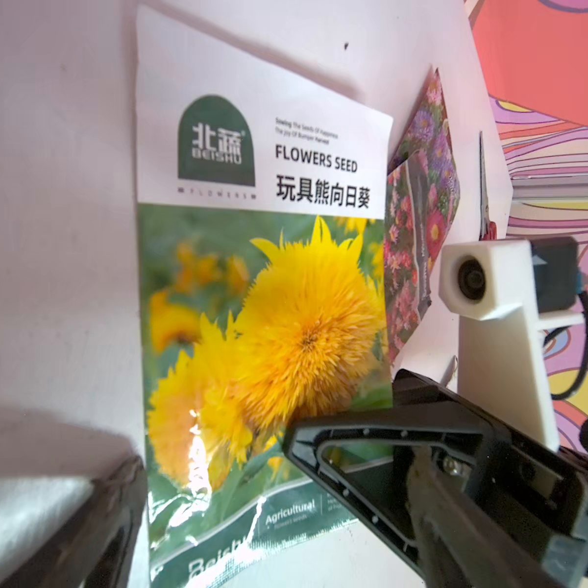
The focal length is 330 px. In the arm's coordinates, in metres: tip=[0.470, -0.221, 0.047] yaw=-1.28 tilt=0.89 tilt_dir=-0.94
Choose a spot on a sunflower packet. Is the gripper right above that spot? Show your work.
Sunflower packet: at (258, 306)
Spot straight below the gripper: (209, 433)
Offset right in the picture ≈ 0.023 m
Offset up in the picture ≈ 0.038 m
Picture right, in the arm's axes = (cos(yaw), sin(yaw)) = (cos(-1.28), sin(-1.28)) = (0.287, -0.958)
Picture up, in the arm's axes = (-sin(yaw), cos(yaw)) = (0.958, 0.287)
Move = offset right × picture right + offset up × picture up = 0.023 × (0.287, -0.958) + 0.038 × (0.958, 0.287) = (0.043, -0.011) m
Goal = tip + move = (0.470, -0.221) + (0.043, -0.011) = (0.513, -0.232) m
Distance to move = √(0.043² + (-0.011)²) = 0.044 m
Lined up (within 0.02 m)? 0.044 ≥ 0.02, so no
